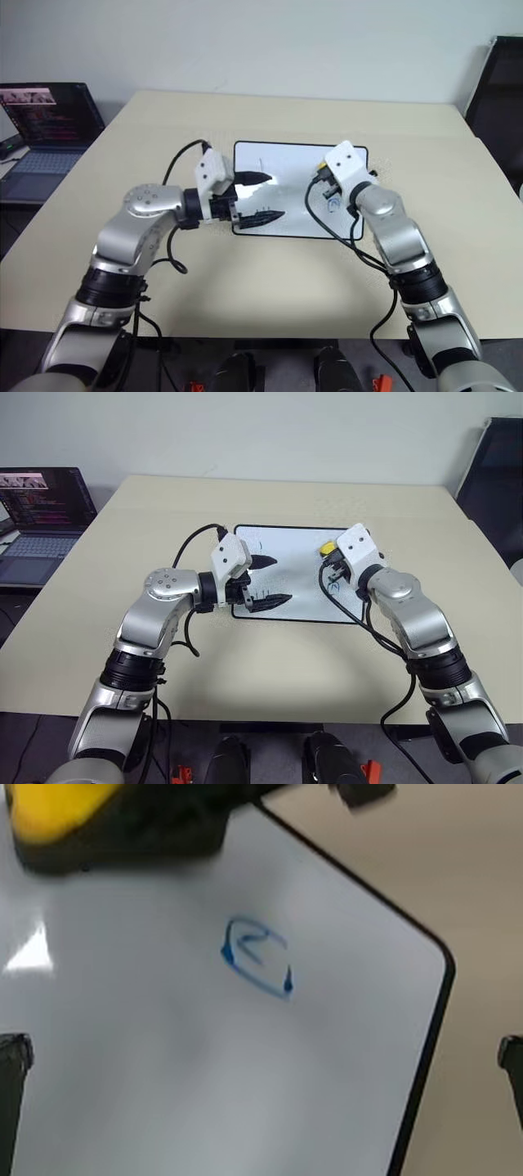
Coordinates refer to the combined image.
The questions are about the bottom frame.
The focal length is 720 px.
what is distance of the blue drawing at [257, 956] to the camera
Approximately 24.5 centimetres
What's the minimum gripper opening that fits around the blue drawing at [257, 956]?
Approximately 2.8 centimetres
